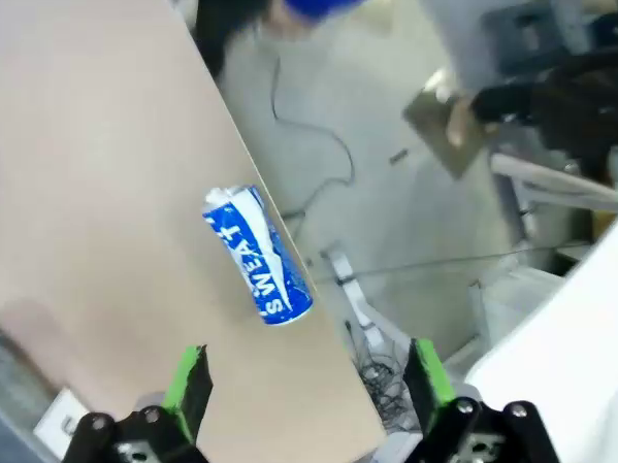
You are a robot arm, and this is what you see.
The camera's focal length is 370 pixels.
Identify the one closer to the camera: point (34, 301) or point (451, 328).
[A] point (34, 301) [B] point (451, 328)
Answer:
A
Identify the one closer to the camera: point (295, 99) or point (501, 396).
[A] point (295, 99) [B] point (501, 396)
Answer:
B
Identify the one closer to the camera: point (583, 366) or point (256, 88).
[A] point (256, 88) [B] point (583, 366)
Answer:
B
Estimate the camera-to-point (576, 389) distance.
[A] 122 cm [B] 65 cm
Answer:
B
